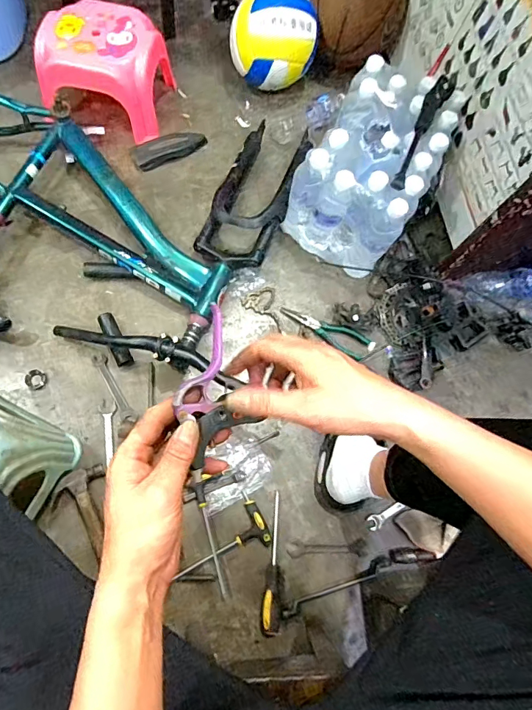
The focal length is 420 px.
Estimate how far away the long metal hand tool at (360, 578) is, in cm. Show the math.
Edge pixels: (282, 610), (433, 553)
Actual size across the line of sight: about 28.4 cm
Size in pixels = sqrt((433 - 282)^2 + (610 - 553)^2) = 161 px
Distance = focal length * actual size / size in pixels = 420 * 28.4 / 161 = 74.1 cm
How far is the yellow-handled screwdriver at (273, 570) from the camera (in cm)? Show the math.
Edge pixels: (280, 494), (265, 636)
Actual size across the line of sight: about 25.1 cm
Size in pixels = sqrt((280 - 265)^2 + (636 - 494)^2) = 143 px
Distance = focal length * actual size / size in pixels = 420 * 25.1 / 143 = 73.7 cm
